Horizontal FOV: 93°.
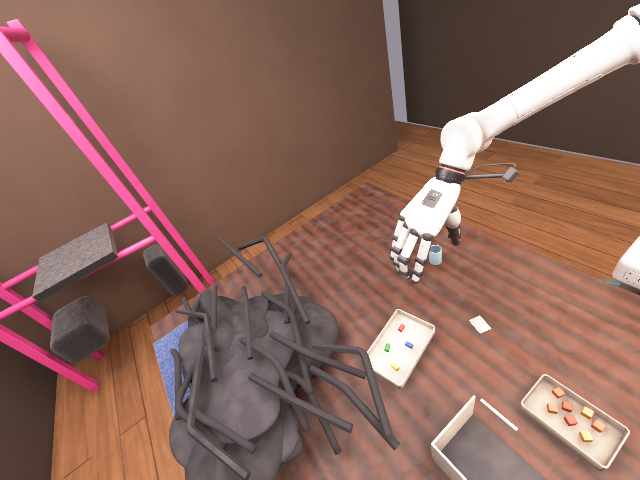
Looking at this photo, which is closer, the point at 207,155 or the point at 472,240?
the point at 472,240

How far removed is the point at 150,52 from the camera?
1605 mm

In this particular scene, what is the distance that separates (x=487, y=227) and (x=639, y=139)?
1.13 metres

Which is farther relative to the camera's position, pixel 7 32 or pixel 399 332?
pixel 7 32

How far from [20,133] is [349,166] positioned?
2.14 m

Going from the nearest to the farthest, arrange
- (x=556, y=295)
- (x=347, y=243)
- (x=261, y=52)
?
(x=556, y=295) < (x=347, y=243) < (x=261, y=52)

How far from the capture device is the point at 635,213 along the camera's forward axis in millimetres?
1743

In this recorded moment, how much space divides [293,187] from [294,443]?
2068 mm

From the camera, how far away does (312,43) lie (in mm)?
2080

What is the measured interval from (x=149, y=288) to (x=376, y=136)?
224.9 centimetres

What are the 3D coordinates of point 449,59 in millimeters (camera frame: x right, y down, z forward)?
(1134, -1581, 2649)

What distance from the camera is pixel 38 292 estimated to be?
53.11 inches

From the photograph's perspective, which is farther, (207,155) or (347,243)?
(207,155)

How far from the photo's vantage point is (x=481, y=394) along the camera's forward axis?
65.1cm

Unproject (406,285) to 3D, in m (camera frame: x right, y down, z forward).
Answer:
(0.260, 0.137, 0.910)

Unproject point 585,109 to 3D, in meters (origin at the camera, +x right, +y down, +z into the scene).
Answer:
(1.832, -0.901, 2.087)

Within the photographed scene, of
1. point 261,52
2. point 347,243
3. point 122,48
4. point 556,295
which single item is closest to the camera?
point 556,295

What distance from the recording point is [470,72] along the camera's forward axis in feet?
8.43

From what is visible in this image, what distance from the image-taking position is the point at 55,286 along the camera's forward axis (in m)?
1.37

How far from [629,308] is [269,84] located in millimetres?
2079

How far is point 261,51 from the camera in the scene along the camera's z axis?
191.5cm

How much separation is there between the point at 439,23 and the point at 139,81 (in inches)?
93.94

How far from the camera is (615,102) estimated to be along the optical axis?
194.5 cm
